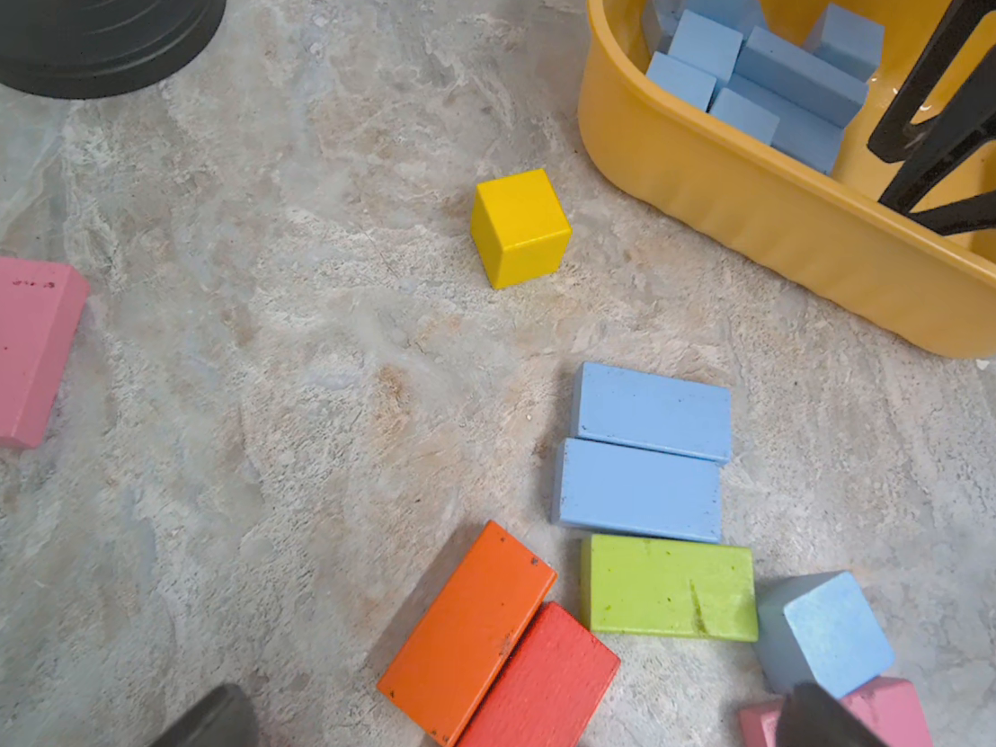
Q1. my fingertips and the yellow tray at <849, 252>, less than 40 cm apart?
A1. Yes.

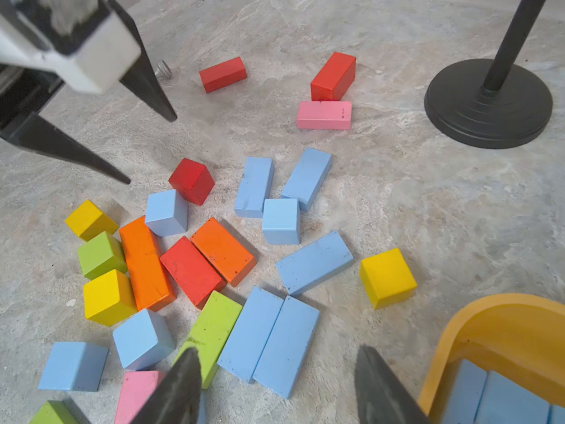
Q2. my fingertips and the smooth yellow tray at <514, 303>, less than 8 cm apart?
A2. No.

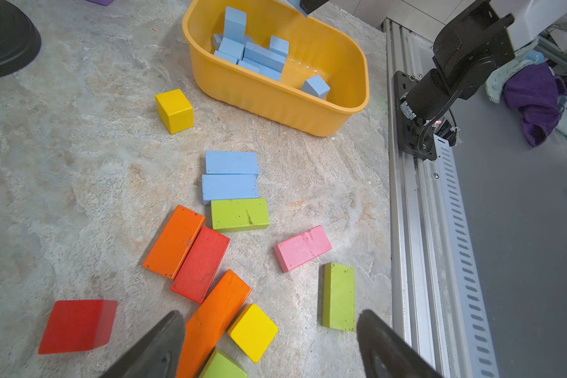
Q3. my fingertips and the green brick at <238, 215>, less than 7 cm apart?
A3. No.

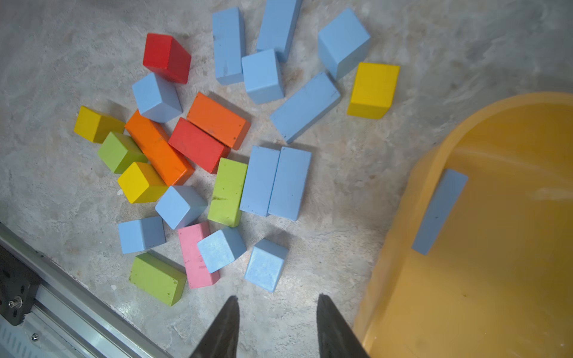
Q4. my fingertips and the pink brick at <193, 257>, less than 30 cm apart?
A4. Yes.

